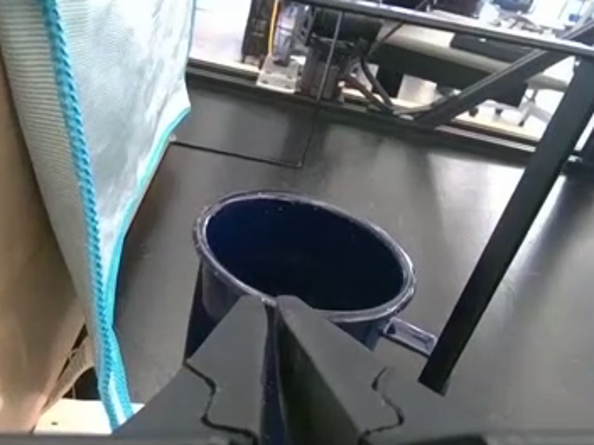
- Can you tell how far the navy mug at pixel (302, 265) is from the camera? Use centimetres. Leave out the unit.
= 30.0
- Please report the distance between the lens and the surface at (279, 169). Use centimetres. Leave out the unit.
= 53.4
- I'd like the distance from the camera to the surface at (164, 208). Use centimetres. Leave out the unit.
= 42.0
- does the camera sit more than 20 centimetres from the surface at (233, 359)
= no
